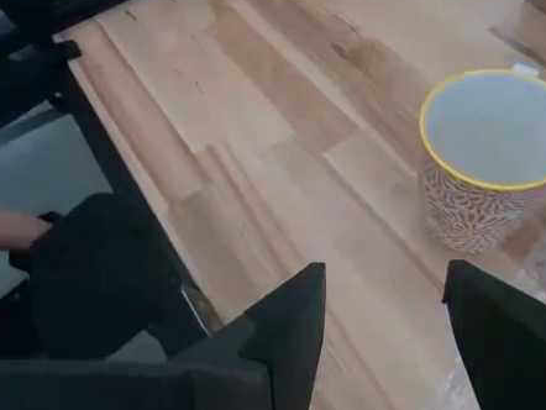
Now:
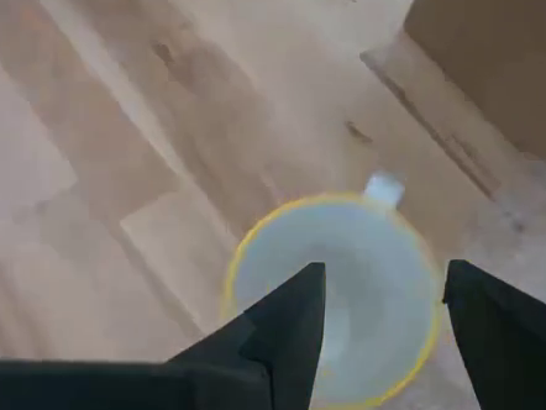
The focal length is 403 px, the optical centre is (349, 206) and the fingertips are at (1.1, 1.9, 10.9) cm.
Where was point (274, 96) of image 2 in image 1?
[422, 65]
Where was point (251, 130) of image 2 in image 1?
[408, 90]
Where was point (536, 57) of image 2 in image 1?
out of view
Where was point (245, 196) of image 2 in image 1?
[408, 133]
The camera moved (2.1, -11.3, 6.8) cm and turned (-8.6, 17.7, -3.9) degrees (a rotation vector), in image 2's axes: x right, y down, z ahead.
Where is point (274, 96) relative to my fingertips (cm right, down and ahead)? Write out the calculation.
Match in image 1: (422, 65)
Lens distortion: small
Corrected for the turn = (422, 65) rotated by (8.6, -17.7, 3.9) degrees = (309, -4)
Disparity in y = -4 - 96 = -100 px
Pixels from centre = -4 - 206 = -210 px
Depth = (focal length * move down - pixels from centre * move ahead) / disparity = (403 * (-11.3) - (-210) * 6.8) / (-100) = (-4553.9 - (-1428)) / (-100) = -3125.9 / (-100) = 31.3 cm
Right of the camera = (x - centre x) * depth / focal length = (274 - 349) * 31.3 / 403 = -5.8 cm
Down from the camera = (y - centre y) * depth / focal length = (96 - 206) * 31.3 / 403 = -8.5 cm
From the fingertips = (right, down, depth) - fingertips = (-5.8, -8.5, 31.3) - (1.1, 1.9, 10.9) = (-6.9, -10.4, 20.4) cm
Between the fingers? no
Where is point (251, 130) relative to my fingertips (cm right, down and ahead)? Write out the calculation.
Match in image 1: (408, 90)
Lens distortion: small
Corrected for the turn = (408, 90) rotated by (8.6, -17.7, 3.9) degrees = (293, 21)
Disparity in y = 21 - 130 = -109 px
Pixels from centre = 21 - 206 = -185 px
Depth = (focal length * move down - pixels from centre * move ahead) / disparity = (403 * (-11.3) - (-185) * 6.8) / (-109) = (-4553.9 - (-1258)) / (-109) = -3295.9 / (-109) = 30.2 cm
Right of the camera = (x - centre x) * depth / focal length = (251 - 349) * 30.2 / 403 = -7.3 cm
Down from the camera = (y - centre y) * depth / focal length = (130 - 206) * 30.2 / 403 = -5.7 cm
From the fingertips = (right, down, depth) - fingertips = (-7.3, -5.7, 30.2) - (1.1, 1.9, 10.9) = (-8.4, -7.6, 19.3) cm
Between the fingers? no
